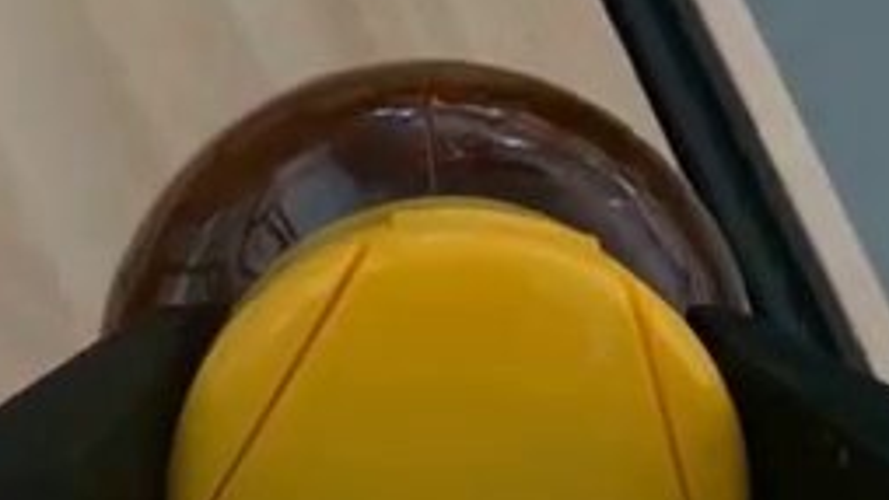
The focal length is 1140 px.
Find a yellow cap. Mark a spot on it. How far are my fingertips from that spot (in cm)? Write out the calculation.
Where the fingertips would meet: at (456, 347), depth ≈ 10.9 cm
Yellow cap: at (460, 484), depth ≈ 8.5 cm
Forward = object depth − fingertip depth = 8.5 − 10.9 = -2.4 cm
Right of the fingertips ≈ -0.2 cm
Down from the fingertips ≈ 0.6 cm
Total distance = √(forward² + right² + down²) = √((-2.4)² + (-0.2)² + 0.6²) = 2.5 cm
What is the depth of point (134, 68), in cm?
27.7
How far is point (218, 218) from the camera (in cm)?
11.9
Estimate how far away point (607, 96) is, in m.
0.29
